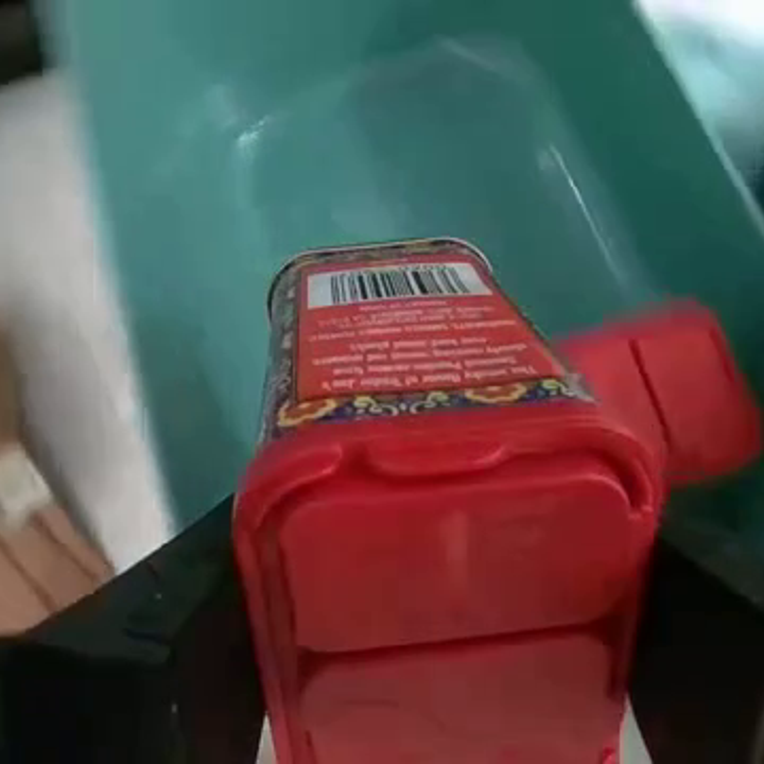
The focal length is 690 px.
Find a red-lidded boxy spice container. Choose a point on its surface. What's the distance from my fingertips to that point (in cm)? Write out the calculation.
Where the fingertips would meet: at (445, 503), depth ≈ 10.9 cm
Red-lidded boxy spice container: at (453, 495), depth ≈ 6.8 cm
Ahead = object depth − fingertip depth = 6.8 − 10.9 = -4.1 cm
Right of the fingertips ≈ -0.3 cm
Down from the fingertips ≈ -0.8 cm
Total distance = √(ahead² + right² + down²) = √((-4.1)² + (-0.3)² + (-0.8)²) = 4.2 cm
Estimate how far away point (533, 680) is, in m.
0.08
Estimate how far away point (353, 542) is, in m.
0.07
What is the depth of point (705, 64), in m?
0.25
